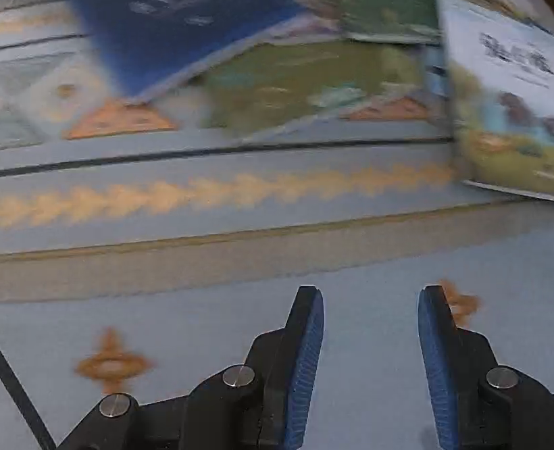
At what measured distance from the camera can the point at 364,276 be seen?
23.6 centimetres

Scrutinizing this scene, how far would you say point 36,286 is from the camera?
20.9 cm

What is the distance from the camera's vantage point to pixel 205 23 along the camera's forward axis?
294mm

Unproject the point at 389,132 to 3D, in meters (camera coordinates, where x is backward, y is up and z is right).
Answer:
(-0.284, 0.067, 0.080)

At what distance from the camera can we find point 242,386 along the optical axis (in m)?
0.077

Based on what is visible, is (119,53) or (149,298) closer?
(149,298)

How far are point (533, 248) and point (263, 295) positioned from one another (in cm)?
19.3

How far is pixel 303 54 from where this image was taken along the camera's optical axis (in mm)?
299

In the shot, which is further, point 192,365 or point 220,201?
point 220,201

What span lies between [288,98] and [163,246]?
0.434 feet

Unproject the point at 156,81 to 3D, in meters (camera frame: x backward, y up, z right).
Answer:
(-0.271, 0.097, -0.088)

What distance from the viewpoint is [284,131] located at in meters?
0.272

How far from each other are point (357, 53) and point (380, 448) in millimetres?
282

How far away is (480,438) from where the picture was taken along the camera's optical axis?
62mm

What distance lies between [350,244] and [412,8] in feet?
0.810

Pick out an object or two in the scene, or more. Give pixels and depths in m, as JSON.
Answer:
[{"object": "pale blue tablecloth", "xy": [210, 255], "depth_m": 0.231}, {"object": "blue book", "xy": [176, 25], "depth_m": 0.292}, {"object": "illustrated white book", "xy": [527, 106], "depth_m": 0.295}]

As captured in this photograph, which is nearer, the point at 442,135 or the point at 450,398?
the point at 450,398

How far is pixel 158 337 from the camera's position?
0.683ft
